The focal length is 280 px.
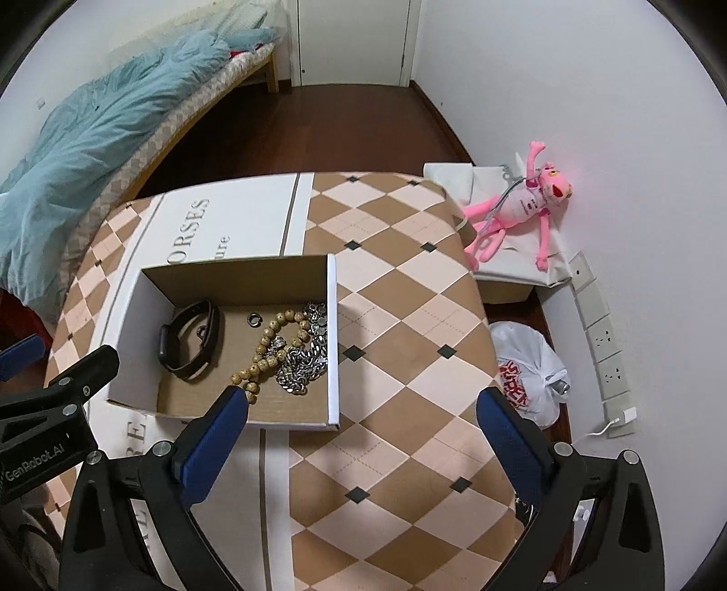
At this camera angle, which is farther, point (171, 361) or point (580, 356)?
point (580, 356)

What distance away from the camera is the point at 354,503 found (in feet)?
0.58

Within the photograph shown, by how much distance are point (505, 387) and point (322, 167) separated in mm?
1054

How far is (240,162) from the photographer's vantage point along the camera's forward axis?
108.7cm

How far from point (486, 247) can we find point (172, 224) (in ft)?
2.14

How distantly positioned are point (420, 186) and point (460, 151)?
1040 mm

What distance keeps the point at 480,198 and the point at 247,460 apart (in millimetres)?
826

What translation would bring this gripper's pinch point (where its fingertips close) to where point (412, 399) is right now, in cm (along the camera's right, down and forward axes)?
(4.1, 3.8, 9.1)

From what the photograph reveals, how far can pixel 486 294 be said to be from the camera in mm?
664

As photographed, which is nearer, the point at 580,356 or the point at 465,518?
the point at 465,518

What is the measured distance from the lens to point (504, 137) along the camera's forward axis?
75.7cm

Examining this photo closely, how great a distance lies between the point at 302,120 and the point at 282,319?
154.1 centimetres

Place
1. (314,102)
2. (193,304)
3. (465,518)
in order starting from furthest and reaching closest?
(314,102) > (193,304) > (465,518)

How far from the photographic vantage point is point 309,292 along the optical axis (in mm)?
238

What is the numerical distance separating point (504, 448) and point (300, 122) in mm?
1673

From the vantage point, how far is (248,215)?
311 millimetres

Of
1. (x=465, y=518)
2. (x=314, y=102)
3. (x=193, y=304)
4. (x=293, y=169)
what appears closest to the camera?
(x=465, y=518)

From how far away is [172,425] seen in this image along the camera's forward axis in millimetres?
193

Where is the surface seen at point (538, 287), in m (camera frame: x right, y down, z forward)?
(0.518, -0.063, 0.702)

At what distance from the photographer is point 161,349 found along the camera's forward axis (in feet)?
0.63

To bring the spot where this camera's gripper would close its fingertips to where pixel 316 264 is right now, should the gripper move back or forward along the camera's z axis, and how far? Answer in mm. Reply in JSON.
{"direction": "forward", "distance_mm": 78}

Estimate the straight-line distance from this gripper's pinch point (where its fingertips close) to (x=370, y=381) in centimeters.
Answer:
10.1

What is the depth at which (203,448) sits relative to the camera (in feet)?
0.23

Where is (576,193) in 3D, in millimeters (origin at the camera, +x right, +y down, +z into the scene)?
(527, -284, 494)

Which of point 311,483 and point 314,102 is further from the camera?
point 314,102

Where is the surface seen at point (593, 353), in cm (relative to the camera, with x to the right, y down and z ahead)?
(53.7, 10.2, 48.0)

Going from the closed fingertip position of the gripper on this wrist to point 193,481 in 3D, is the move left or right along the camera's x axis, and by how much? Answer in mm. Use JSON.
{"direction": "left", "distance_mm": 50}
